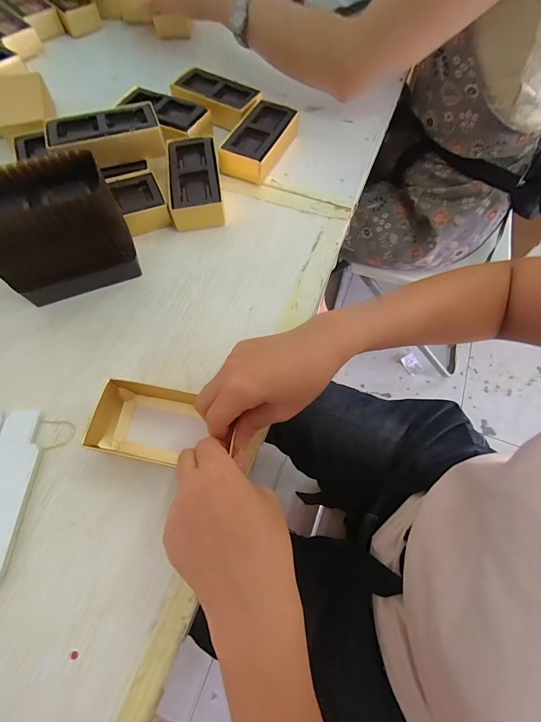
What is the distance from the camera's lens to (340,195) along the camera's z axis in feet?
1.325

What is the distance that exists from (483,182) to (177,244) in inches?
21.49

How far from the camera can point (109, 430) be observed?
280mm

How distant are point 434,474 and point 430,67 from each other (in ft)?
1.873

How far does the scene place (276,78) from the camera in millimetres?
484

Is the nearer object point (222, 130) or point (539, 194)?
point (222, 130)

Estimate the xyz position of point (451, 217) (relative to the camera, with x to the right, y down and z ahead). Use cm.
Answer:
(32.1, -25.5, 59.8)

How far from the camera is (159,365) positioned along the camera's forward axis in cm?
31.3

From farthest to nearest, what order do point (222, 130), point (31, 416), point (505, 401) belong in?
point (505, 401) → point (222, 130) → point (31, 416)

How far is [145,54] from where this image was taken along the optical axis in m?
0.567

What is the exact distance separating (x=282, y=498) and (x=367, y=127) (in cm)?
82.6

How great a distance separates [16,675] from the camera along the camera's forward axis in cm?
21.8

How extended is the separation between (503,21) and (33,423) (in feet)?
2.150

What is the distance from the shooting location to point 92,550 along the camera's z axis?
24.8 centimetres

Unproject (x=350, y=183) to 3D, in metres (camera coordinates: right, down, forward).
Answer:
(0.098, -0.218, 0.414)

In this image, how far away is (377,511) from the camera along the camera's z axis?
408mm

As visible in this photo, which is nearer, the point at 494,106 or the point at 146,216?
the point at 146,216

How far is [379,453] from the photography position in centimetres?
45.6

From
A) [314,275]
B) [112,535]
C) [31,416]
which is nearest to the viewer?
[112,535]

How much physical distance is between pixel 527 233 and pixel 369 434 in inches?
36.83

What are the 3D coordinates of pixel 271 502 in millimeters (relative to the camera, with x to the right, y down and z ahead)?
(1, 88, 210)

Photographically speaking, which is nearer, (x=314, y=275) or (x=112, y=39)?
(x=314, y=275)

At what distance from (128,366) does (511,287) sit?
0.350m
